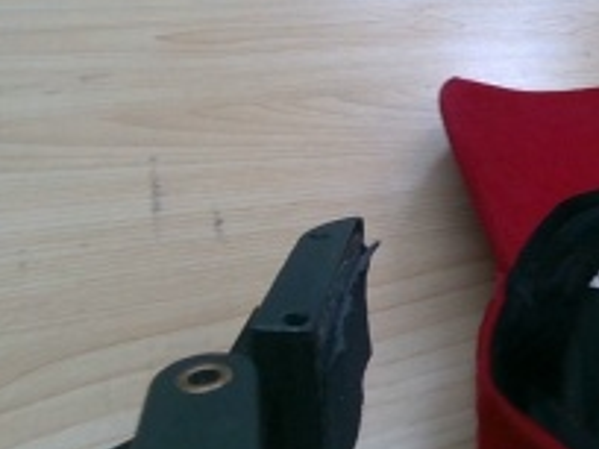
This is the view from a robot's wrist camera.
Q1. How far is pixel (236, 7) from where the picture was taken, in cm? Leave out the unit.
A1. 34

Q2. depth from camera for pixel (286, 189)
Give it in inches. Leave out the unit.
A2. 10

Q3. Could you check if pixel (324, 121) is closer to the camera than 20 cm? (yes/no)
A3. No.

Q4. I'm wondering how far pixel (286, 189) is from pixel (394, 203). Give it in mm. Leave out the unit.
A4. 43

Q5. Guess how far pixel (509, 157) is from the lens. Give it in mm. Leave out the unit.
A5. 241

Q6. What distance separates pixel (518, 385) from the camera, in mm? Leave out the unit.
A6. 175

